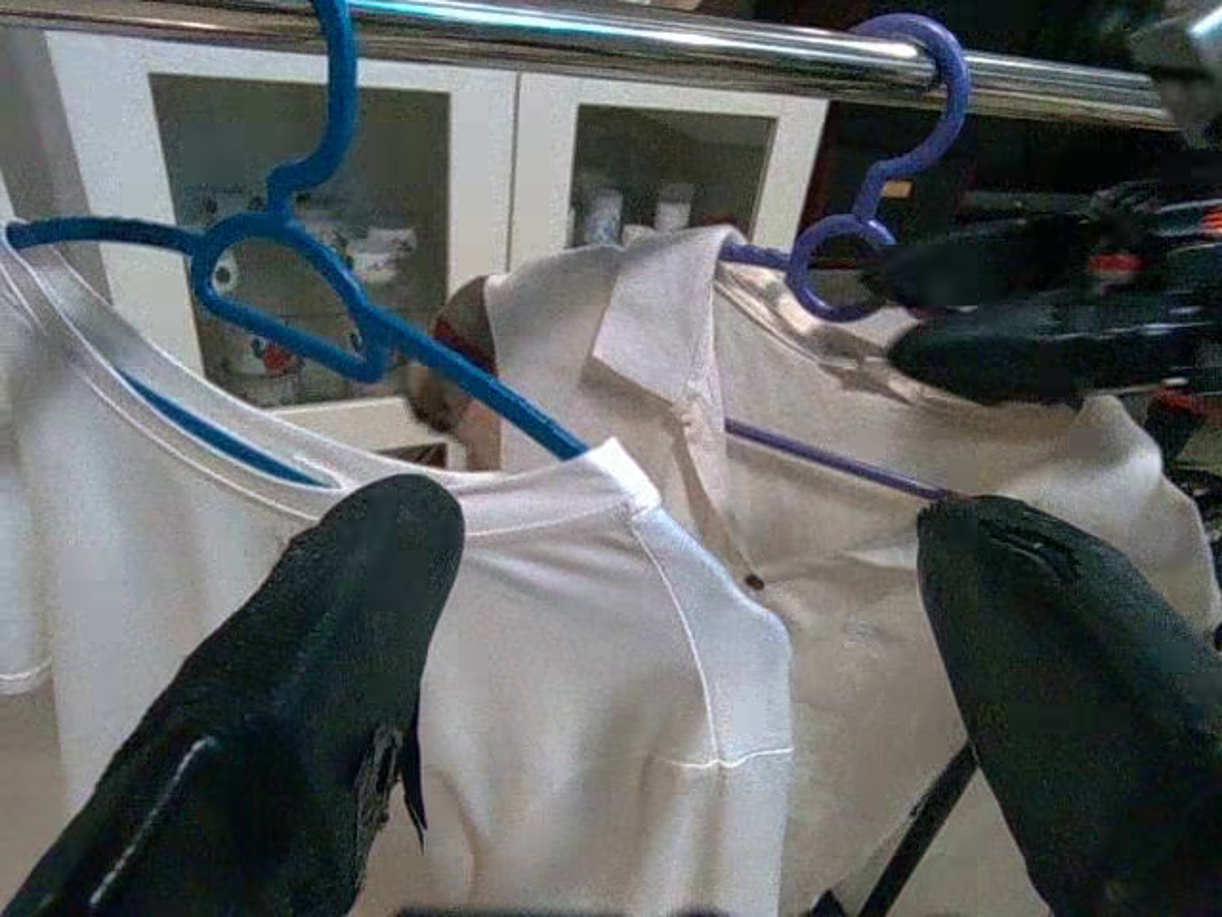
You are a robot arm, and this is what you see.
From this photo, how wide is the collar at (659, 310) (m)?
Approx. 0.045 m

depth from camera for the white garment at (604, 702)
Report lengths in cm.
Approx. 27.4 cm

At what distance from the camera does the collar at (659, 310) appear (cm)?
Approx. 34.4 cm

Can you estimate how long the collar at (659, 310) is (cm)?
Approx. 7.3 cm

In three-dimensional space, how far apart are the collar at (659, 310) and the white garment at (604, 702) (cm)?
Approx. 17.0 cm

